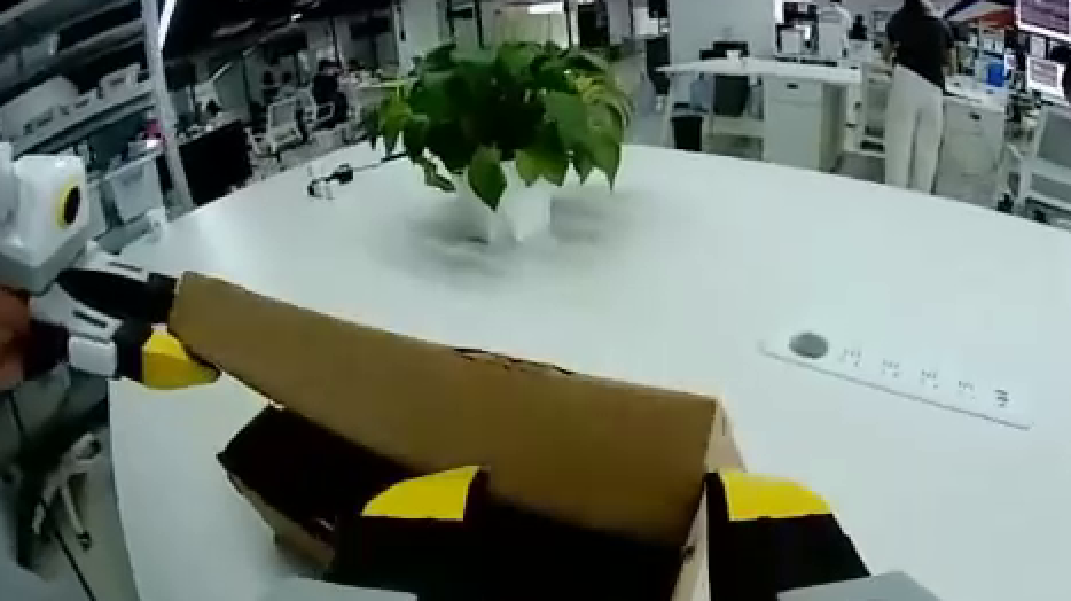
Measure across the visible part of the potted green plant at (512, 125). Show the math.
Real size ≈ 26.3 cm
Edge pixels: (453, 191), (582, 51)
Size in pixels = √((582 − 453)² + (191 − 51)²) = 190 px
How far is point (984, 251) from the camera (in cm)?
56.3
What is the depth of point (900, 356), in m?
0.401
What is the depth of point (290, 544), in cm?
26.0
